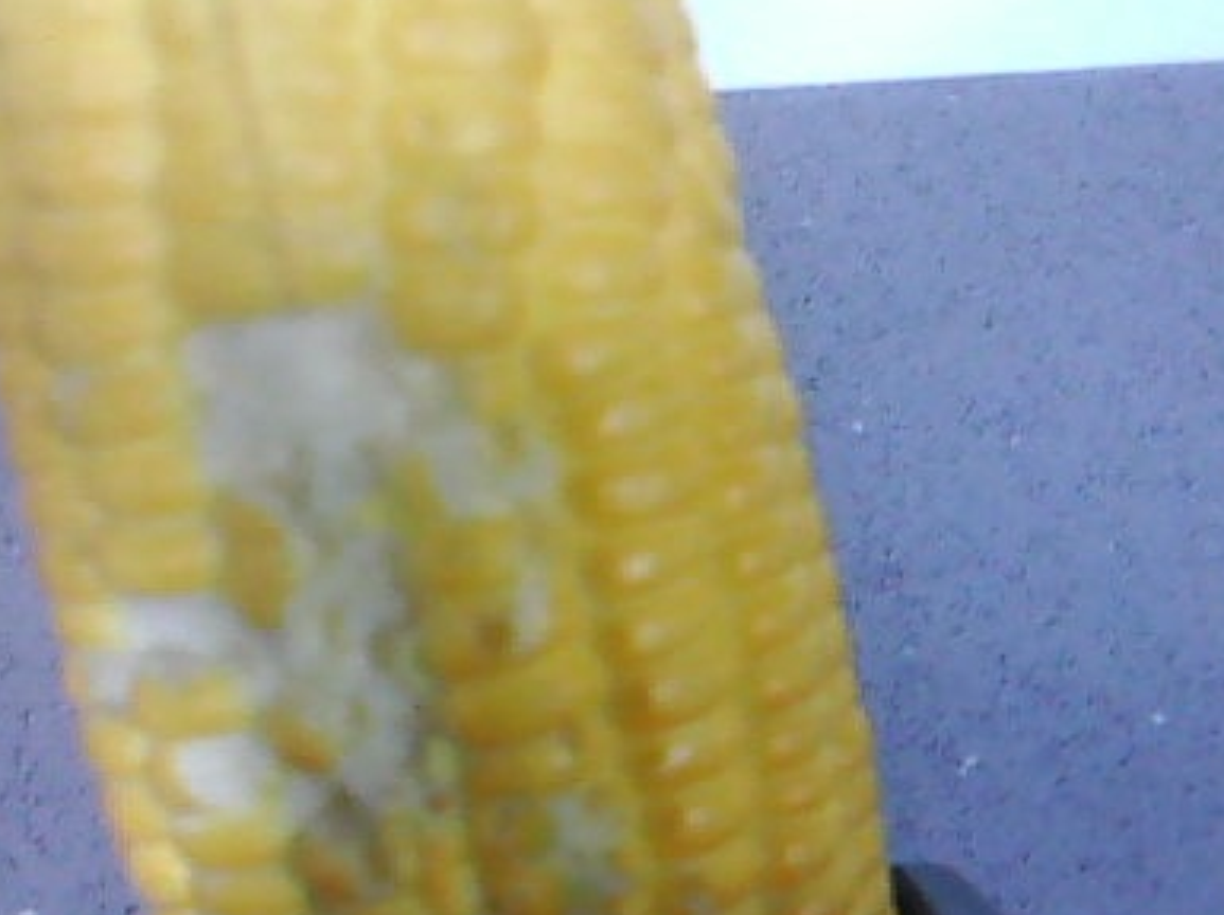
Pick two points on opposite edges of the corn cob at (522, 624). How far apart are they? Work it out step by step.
Physical span ≈ 4.6 cm
Edge pixels: (84, 738), (829, 545)
Apparent span = √((829 − 84)² + (738 − 545)²) = 770 px
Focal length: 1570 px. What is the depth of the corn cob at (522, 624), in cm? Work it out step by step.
Distance from the camera = focal length × physical span ÷ apparent span = 1570 × 4.6 ÷ 770 = 9.4 cm
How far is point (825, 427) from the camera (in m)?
0.497
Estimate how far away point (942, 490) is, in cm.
48.3
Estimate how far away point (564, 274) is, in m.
0.087
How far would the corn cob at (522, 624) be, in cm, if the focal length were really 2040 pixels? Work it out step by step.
Distance from the camera = focal length × physical span ÷ apparent span = 2040 × 4.6 ÷ 770 = 12.2 cm
